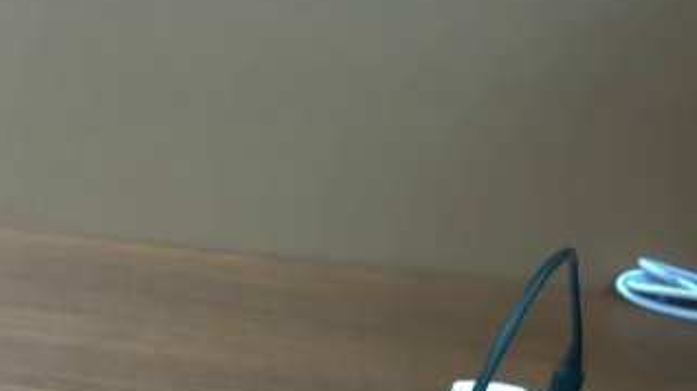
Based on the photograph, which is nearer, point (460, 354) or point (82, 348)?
point (82, 348)

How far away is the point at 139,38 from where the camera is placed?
568 millimetres

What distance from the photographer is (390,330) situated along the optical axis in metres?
0.543

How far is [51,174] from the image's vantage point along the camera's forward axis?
0.598 meters

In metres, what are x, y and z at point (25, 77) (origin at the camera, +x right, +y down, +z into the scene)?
(-0.267, -0.099, 0.569)

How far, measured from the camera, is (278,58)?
0.585m

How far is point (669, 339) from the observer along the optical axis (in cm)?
60.5

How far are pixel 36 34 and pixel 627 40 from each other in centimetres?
46.7

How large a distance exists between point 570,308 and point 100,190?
413 mm

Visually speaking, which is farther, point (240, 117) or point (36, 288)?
point (240, 117)

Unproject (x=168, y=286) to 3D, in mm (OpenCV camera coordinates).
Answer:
(-143, 72, 550)

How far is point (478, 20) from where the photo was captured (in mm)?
591

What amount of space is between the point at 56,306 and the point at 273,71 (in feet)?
0.833

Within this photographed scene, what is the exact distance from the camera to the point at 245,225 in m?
0.631

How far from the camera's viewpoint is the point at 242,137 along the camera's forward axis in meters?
0.604

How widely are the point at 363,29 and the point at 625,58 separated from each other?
207 mm

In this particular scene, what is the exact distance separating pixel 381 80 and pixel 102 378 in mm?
326

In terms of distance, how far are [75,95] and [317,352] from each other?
295 millimetres

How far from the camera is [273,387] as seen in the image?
0.445 m

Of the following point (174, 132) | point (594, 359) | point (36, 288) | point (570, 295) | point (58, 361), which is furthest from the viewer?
point (570, 295)

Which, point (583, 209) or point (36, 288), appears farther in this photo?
point (583, 209)

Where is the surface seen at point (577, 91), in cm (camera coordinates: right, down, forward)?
(17.9, -8.1, 61.9)

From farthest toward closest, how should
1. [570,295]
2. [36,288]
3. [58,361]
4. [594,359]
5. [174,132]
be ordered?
[570,295] → [174,132] → [594,359] → [36,288] → [58,361]
